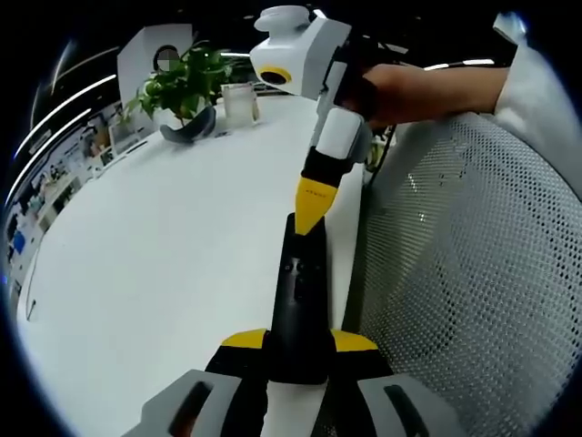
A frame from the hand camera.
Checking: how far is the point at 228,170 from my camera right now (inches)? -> 11.5
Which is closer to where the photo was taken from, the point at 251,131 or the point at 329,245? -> point at 329,245
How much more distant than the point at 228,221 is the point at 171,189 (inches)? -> 2.4
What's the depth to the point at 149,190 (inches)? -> 10.8
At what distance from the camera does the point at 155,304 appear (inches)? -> 5.2
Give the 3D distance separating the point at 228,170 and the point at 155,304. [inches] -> 9.2
